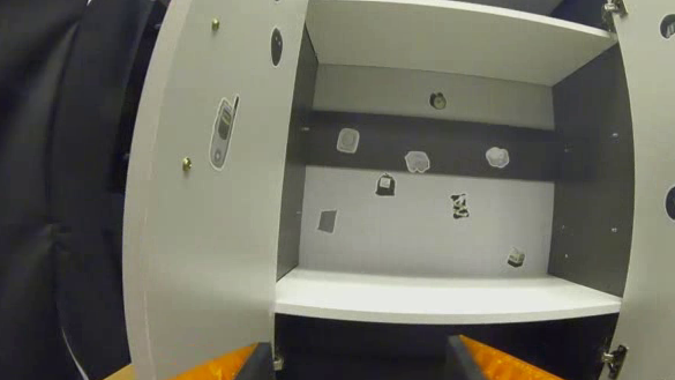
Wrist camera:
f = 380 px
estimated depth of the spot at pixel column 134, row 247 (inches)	6.2
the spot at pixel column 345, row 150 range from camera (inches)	27.5
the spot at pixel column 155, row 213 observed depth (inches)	6.6
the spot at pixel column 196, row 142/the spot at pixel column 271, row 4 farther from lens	spot at pixel column 271, row 4
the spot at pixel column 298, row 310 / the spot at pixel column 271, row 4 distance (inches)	14.8
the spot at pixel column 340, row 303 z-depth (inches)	17.2
